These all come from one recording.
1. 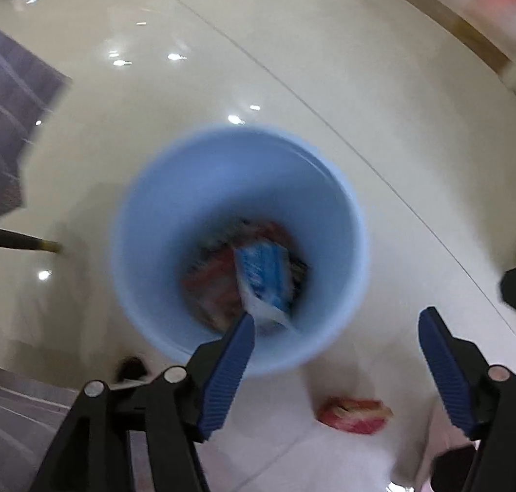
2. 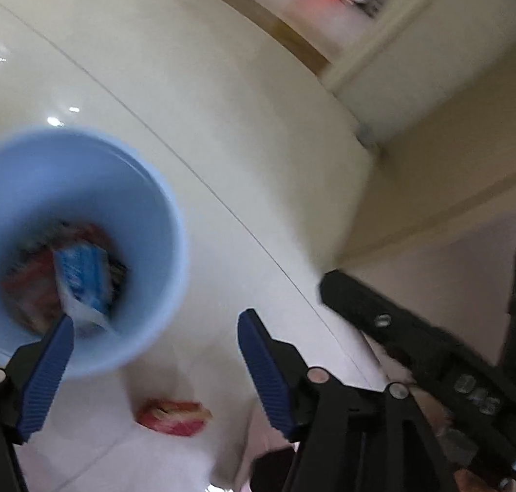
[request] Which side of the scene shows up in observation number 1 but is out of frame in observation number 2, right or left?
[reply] Left.
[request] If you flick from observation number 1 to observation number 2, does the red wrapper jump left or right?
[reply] Left.
